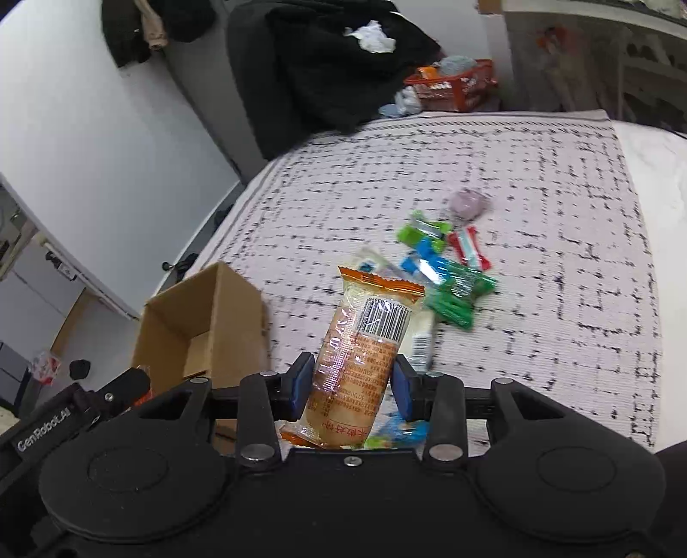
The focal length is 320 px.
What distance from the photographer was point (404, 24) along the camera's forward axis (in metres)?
0.590

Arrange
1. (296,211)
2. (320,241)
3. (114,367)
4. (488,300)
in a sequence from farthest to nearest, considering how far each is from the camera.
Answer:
(114,367)
(296,211)
(320,241)
(488,300)

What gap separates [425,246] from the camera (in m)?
0.341

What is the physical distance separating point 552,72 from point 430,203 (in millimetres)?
616

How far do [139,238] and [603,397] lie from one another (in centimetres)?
158.9

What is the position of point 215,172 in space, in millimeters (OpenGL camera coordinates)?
(-731, 590, -1532)

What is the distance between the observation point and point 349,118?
577mm

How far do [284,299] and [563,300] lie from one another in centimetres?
32.8

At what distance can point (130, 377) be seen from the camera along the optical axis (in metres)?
0.131

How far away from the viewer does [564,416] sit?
63 millimetres

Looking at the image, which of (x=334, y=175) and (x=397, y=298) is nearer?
(x=397, y=298)

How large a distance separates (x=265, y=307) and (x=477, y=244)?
27.8cm

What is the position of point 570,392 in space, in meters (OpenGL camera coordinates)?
(0.181, -0.090, -0.209)

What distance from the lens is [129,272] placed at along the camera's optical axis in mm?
1193

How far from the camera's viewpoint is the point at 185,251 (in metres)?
1.434

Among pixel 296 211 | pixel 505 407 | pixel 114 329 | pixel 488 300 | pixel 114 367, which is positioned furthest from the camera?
pixel 114 329

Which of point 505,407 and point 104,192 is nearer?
point 505,407

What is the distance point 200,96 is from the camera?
125.0 centimetres

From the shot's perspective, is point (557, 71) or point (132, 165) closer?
point (557, 71)

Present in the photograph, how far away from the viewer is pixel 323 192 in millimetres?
516

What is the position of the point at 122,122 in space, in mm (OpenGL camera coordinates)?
(-1023, 712, -1014)

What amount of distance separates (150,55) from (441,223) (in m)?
1.491

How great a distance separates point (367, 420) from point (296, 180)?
52.4 centimetres
